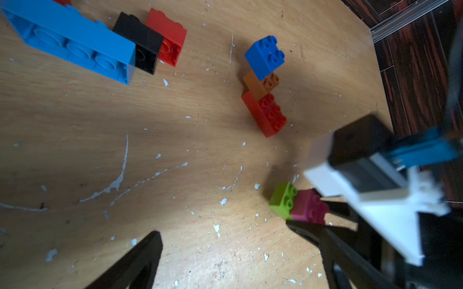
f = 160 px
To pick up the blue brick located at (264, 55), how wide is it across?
3.7 cm.
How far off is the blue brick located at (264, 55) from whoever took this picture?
17.1 cm.
